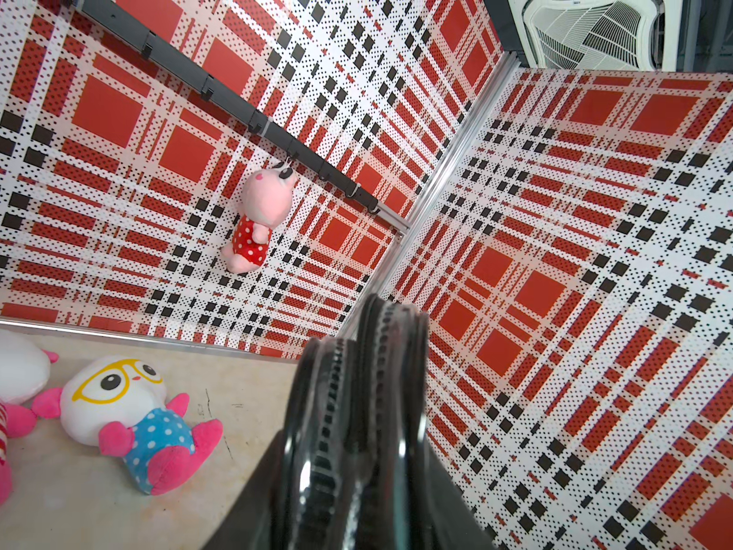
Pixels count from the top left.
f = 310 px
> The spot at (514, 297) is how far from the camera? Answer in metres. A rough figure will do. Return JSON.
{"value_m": 0.69}
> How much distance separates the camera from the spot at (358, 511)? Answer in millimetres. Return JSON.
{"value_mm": 64}
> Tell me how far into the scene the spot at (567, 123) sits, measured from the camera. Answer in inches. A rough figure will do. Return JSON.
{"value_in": 28}
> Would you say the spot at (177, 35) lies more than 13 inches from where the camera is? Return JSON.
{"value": true}
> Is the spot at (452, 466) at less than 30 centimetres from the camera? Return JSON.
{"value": false}
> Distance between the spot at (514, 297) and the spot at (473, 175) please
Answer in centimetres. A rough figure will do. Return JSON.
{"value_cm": 32}
